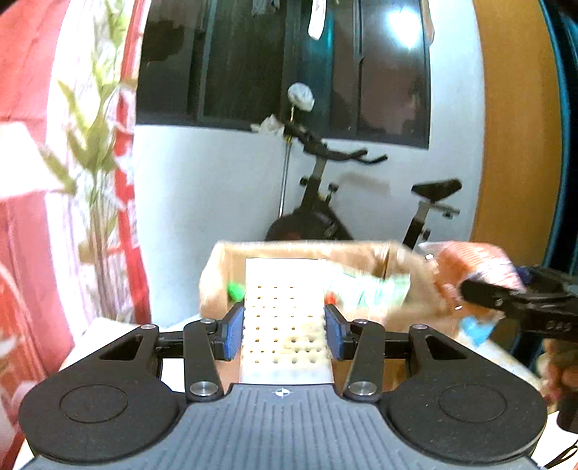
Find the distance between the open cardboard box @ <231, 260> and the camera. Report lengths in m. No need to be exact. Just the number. 0.4
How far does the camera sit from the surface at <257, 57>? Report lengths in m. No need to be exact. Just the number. 1.5
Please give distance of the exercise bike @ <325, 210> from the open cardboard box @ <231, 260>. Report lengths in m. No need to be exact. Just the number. 1.0
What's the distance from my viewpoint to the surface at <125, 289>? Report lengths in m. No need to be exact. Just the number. 0.7
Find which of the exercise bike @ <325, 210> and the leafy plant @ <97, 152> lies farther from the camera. exercise bike
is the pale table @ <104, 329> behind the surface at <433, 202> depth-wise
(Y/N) N
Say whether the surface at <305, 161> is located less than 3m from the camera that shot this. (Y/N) Y
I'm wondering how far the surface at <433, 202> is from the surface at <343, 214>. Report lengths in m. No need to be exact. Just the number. 0.6
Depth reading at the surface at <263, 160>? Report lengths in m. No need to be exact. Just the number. 1.6
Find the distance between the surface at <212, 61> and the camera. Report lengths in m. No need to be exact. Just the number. 1.2
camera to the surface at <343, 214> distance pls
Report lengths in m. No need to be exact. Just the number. 1.6
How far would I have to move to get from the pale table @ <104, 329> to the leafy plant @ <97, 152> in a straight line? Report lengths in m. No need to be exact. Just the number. 0.4
